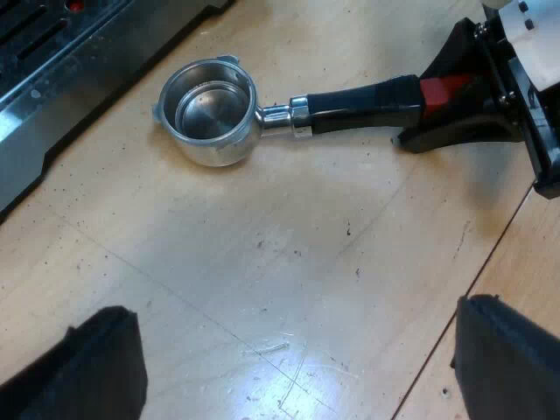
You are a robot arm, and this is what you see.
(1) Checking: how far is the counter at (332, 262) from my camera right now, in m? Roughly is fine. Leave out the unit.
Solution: 0.33
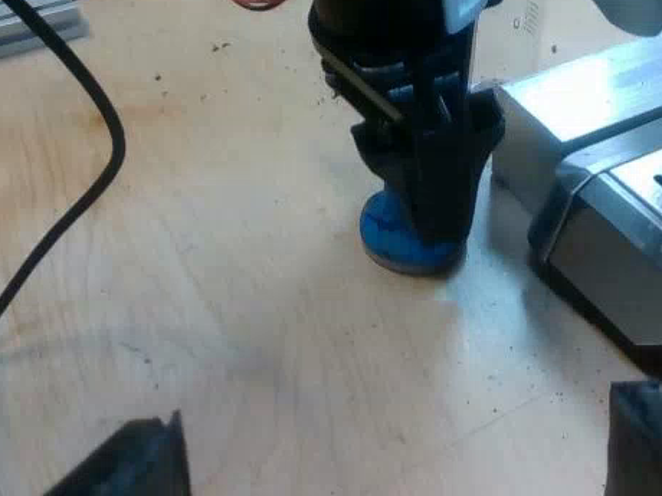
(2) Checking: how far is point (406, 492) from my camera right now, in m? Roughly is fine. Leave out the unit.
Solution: 0.31
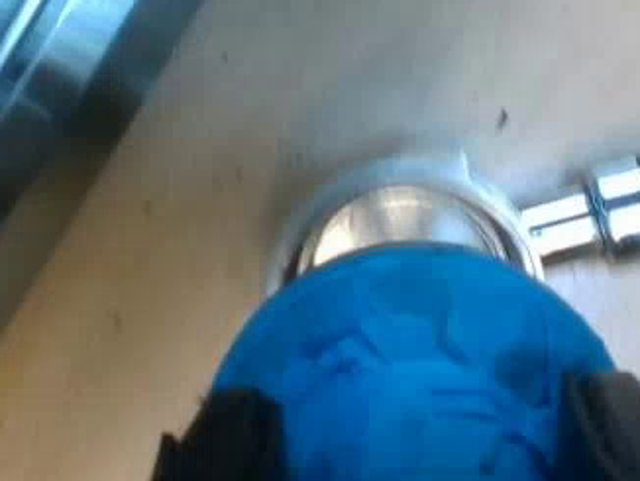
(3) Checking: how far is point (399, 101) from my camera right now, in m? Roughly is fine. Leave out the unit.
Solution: 0.29
